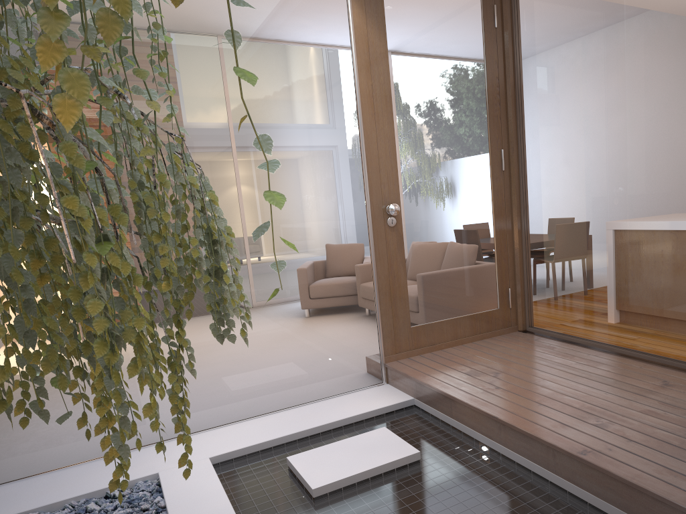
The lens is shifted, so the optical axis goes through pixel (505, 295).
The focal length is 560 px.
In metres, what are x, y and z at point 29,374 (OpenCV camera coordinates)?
(-0.62, 0.10, 0.74)

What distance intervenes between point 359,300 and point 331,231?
45cm

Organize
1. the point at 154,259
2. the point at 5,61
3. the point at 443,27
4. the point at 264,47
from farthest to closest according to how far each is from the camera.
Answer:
the point at 443,27 → the point at 264,47 → the point at 154,259 → the point at 5,61

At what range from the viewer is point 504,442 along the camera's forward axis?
8.52ft

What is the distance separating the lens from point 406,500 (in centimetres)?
229

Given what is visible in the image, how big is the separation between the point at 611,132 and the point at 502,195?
99 cm

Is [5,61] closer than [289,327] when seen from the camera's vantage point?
Yes

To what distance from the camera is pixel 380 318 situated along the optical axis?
3572mm

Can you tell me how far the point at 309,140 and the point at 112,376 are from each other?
2755 mm

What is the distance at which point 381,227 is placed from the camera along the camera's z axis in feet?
11.5

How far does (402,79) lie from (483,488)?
2.50 metres

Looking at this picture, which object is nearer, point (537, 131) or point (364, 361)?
point (364, 361)

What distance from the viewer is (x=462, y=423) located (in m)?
2.90

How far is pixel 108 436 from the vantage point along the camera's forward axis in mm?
1011

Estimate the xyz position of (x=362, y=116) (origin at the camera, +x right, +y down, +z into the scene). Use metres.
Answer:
(-0.85, -1.07, 3.36)

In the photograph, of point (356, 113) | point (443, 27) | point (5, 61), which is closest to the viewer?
point (5, 61)

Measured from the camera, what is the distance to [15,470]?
2606 millimetres

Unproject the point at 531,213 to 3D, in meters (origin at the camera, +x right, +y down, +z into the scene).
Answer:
(0.20, -0.58, 4.00)

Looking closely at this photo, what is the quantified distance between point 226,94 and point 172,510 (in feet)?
6.67

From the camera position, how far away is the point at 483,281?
4013 mm

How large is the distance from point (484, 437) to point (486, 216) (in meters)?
1.75

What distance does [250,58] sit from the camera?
2.99 metres

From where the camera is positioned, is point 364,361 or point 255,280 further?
point 364,361
